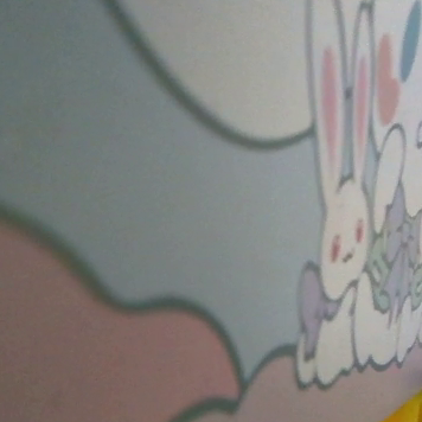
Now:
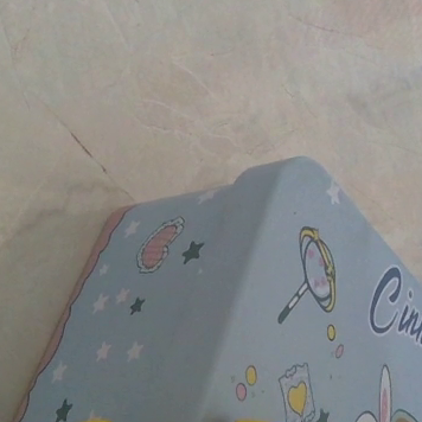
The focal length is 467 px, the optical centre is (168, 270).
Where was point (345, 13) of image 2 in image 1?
out of view
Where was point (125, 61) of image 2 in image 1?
out of view
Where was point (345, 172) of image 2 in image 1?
out of view
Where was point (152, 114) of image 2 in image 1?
out of view
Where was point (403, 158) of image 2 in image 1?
out of view
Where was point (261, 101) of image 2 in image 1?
out of view
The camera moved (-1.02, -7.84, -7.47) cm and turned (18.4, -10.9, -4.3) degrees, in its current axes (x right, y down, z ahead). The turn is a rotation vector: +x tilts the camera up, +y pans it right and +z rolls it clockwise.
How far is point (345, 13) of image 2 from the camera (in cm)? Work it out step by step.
Same point in image 1: out of view, so can't triangulate
Depth by eye ≈ 26.3 cm
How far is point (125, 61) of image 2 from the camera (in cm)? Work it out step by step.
Same point in image 1: out of view, so can't triangulate
Depth by eye ≈ 16.6 cm
